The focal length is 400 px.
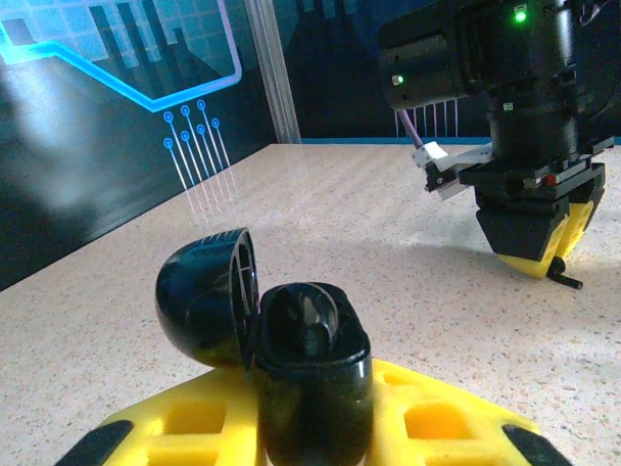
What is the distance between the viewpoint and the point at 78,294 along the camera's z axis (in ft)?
1.481

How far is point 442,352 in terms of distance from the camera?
0.275 metres

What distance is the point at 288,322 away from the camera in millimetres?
67

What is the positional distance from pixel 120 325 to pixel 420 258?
0.972 feet

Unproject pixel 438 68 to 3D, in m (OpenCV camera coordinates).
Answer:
(0.092, -0.118, 0.285)

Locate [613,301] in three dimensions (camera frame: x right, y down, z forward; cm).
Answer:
(21.8, 5.0, 28.3)

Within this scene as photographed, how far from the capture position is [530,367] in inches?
9.86

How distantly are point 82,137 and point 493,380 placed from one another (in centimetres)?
58.4

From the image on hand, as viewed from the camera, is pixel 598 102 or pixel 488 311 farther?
pixel 598 102

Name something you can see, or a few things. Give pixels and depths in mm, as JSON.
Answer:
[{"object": "black charging case", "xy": [311, 384], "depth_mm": 59}, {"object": "earbud", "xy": [568, 281], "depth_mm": 305}]

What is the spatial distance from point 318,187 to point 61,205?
14.18 inches

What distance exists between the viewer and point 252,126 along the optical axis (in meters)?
0.819

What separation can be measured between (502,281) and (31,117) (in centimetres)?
58.0

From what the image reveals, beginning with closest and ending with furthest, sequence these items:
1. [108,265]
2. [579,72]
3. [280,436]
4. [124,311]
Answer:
[280,436], [124,311], [108,265], [579,72]

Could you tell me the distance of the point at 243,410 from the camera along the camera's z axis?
0.063m

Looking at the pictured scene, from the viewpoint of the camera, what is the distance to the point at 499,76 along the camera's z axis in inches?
10.62

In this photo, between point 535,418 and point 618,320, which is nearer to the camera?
point 535,418

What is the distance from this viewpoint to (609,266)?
31.6cm
